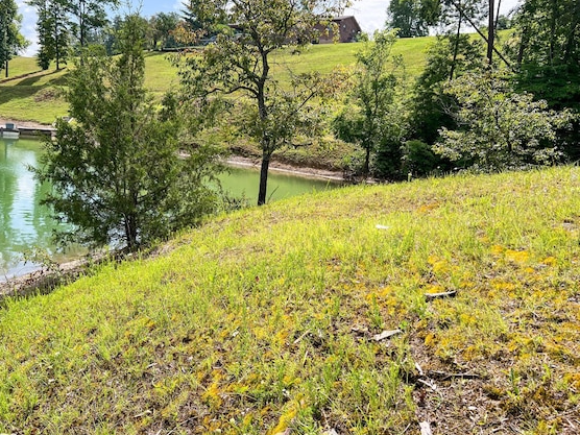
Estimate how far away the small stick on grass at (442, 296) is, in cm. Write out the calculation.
Opposite edges: (424, 297), (457, 292)
Physical span ~ 26.8 cm
Span in the image = sqrt((457 - 424)**2 + (297 - 292)**2) = 33 px
Focal length ~ 410 px
Distance from the camera = focal length * physical span / span in the image = 410 * 26.8 / 33 = 333.0 cm
